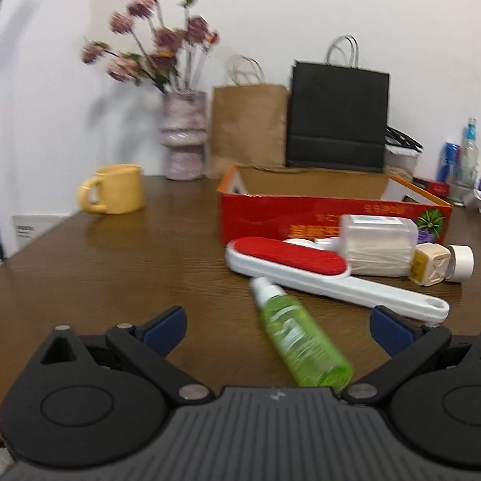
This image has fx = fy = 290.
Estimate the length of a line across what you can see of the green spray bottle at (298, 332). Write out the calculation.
True size ≈ 3.3 cm
Edge pixels: (277, 351), (313, 320)
Size in pixels = √((313 - 277)² + (351 - 320)²) = 48 px
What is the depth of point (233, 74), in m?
0.713
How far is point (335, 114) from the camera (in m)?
0.660
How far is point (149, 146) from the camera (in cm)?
78.9
